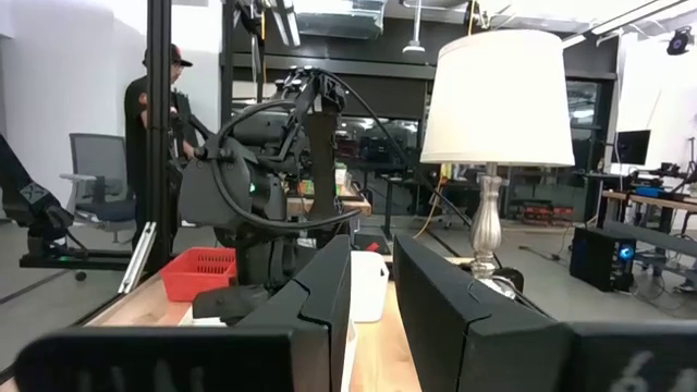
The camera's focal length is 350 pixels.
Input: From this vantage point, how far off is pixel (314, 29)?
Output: About 16.4 feet from the camera.
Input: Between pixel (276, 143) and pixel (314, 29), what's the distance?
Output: It comes to 17.0 feet.
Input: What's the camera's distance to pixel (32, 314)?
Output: It's roughly 7.7 feet from the lens.
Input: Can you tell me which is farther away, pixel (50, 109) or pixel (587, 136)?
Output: It's pixel (587, 136).
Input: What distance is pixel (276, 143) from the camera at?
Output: Roughly 1.2 feet.
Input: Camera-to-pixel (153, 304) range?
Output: Its depth is about 2.0 feet.
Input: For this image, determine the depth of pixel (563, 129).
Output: I'd estimate 1.8 feet.
